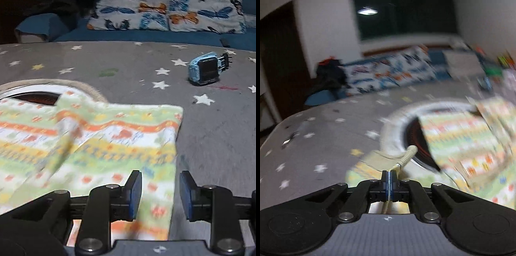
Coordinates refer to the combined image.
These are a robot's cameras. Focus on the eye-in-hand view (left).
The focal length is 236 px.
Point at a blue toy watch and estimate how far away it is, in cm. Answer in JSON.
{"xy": [206, 73], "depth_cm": 36.8}
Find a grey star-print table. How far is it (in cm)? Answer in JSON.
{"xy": [239, 128], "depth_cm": 29.4}
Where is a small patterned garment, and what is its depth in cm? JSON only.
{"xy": [84, 143], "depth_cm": 26.2}
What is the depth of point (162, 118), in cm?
29.4
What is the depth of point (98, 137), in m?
0.271
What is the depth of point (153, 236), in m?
0.177
